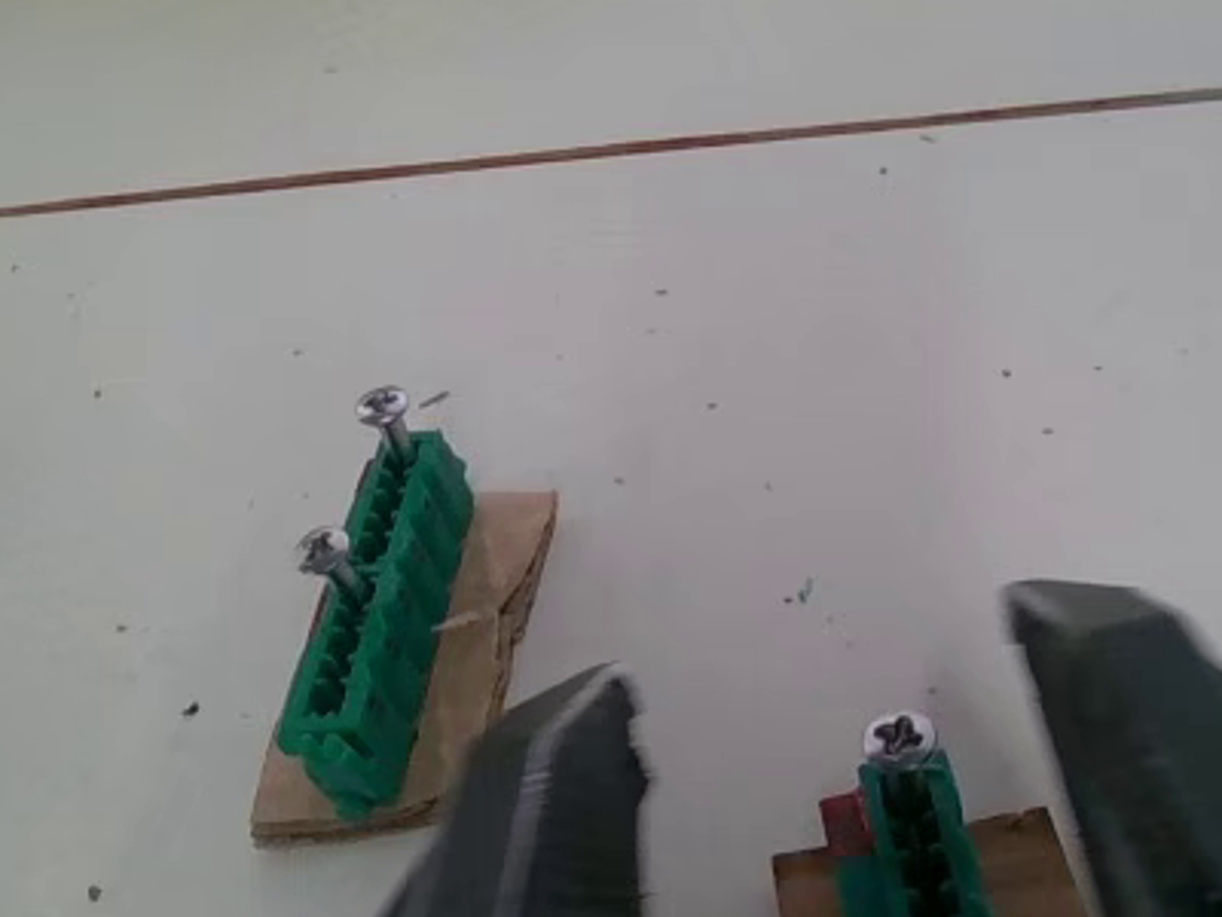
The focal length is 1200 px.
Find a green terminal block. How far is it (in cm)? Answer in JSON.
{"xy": [355, 695], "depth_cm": 12.5}
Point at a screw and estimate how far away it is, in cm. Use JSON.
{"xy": [383, 411], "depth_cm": 13.9}
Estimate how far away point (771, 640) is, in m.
0.134
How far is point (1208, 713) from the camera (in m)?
0.073
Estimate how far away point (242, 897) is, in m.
0.133
